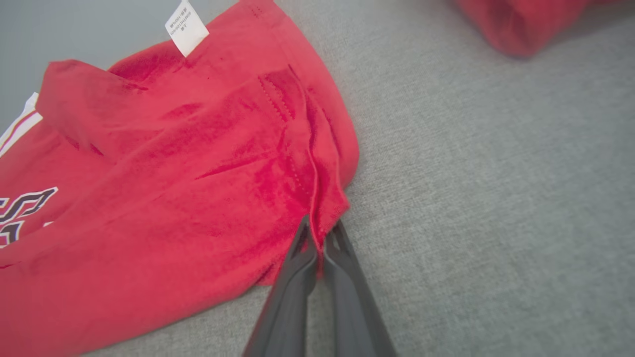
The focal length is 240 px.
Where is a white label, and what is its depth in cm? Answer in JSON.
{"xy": [186, 27], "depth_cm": 16.7}
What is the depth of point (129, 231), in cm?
12.2
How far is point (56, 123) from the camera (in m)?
0.167
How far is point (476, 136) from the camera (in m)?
0.099
